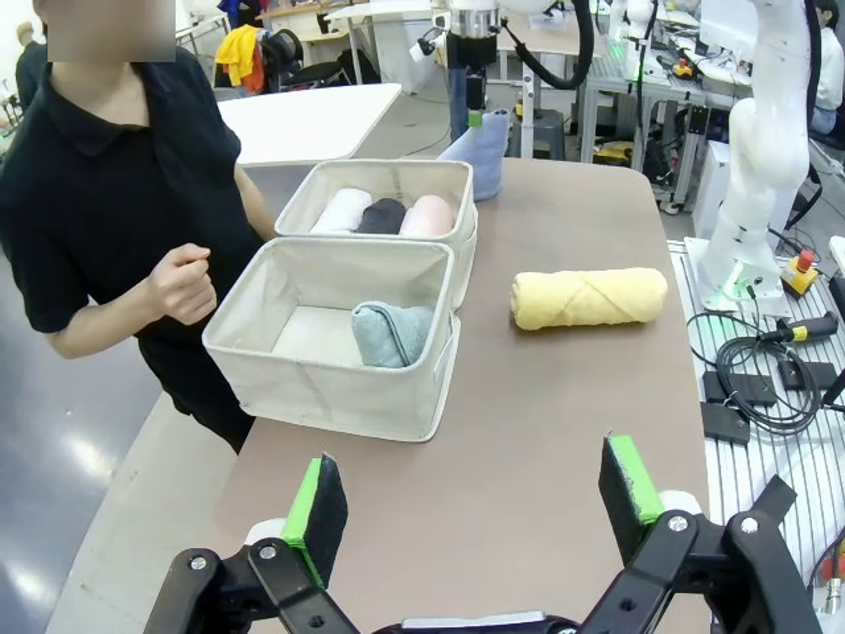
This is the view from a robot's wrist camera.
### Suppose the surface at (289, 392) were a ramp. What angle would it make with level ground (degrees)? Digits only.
90

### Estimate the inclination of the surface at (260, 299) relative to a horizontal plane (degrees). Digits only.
84

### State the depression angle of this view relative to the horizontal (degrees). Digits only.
46

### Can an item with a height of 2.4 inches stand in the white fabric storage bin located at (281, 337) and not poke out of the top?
Yes.

